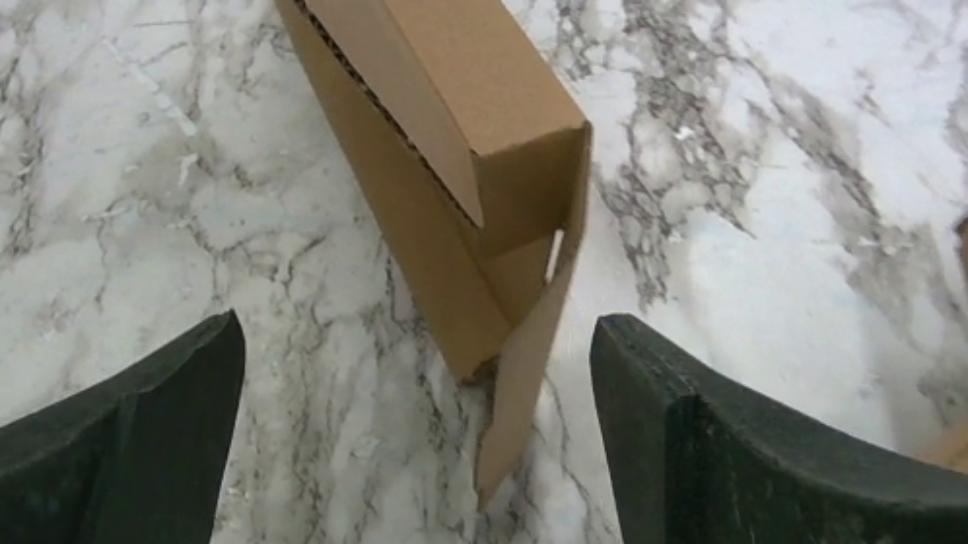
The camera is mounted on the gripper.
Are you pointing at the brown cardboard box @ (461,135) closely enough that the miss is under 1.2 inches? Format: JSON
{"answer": true}

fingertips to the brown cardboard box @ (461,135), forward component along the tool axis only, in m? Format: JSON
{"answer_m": 0.047}

